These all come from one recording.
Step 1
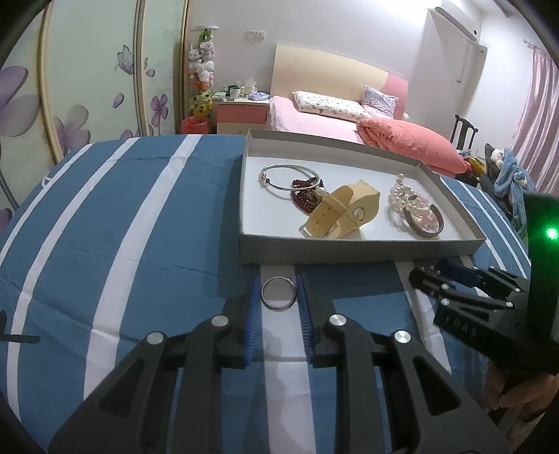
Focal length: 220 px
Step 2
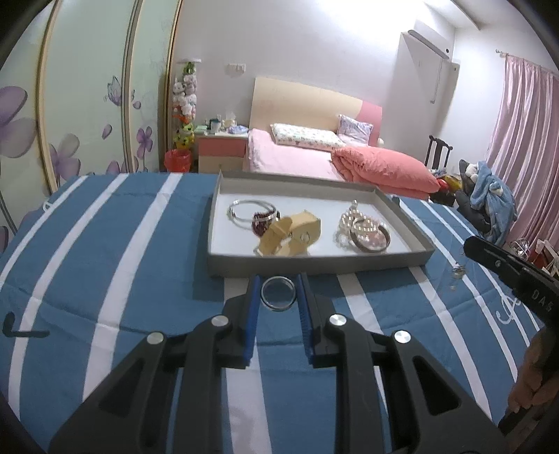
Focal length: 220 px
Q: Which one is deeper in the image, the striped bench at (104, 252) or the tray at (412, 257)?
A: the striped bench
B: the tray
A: B
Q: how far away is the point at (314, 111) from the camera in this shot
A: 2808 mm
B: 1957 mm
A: B
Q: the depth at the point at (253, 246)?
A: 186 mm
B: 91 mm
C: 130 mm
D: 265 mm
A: D
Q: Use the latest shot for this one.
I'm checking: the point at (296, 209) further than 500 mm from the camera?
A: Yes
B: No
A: B
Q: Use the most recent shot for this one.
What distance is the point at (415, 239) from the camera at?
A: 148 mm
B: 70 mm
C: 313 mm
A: C
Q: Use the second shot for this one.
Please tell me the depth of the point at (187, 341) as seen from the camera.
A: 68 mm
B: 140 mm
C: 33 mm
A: A
